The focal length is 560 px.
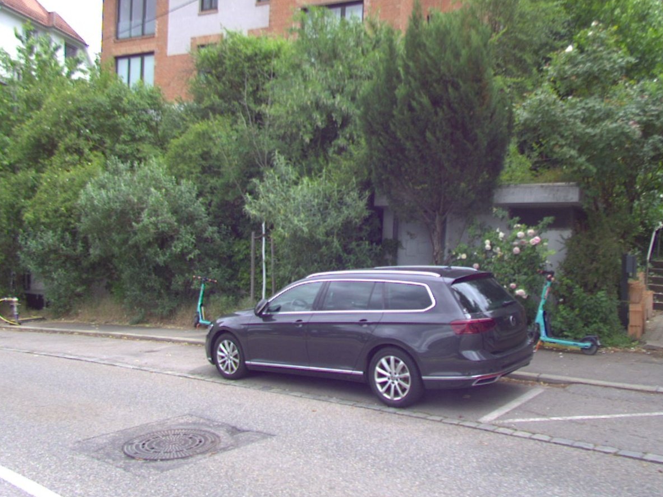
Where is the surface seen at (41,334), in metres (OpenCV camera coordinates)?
(-7.31, 2.12, 14.13)

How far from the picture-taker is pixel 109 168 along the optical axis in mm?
14705

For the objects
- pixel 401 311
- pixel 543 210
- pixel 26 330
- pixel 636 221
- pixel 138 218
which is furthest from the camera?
pixel 26 330

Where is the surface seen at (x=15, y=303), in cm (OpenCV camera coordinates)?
(-888, 151, 1578)

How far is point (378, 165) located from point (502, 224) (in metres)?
2.61

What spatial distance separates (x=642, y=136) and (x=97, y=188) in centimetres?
1203

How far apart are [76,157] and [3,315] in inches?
235

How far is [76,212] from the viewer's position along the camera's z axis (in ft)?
52.3

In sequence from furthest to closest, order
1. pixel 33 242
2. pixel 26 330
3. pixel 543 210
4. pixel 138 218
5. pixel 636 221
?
pixel 33 242, pixel 26 330, pixel 138 218, pixel 543 210, pixel 636 221

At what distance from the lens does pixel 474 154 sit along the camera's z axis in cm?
900

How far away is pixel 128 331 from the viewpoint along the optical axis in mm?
13327

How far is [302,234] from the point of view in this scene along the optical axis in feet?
32.8

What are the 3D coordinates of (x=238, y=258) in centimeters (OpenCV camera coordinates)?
(-233, 25, 1419)

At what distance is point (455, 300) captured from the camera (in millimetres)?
5724

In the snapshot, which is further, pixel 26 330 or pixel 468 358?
pixel 26 330

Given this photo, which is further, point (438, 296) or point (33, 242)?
point (33, 242)

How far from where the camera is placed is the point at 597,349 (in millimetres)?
8064

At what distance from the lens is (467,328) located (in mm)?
5573

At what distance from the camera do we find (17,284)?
1894 centimetres

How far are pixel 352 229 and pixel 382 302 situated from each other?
4655 mm

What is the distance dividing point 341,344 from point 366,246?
5959 mm

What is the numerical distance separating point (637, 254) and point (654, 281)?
375cm
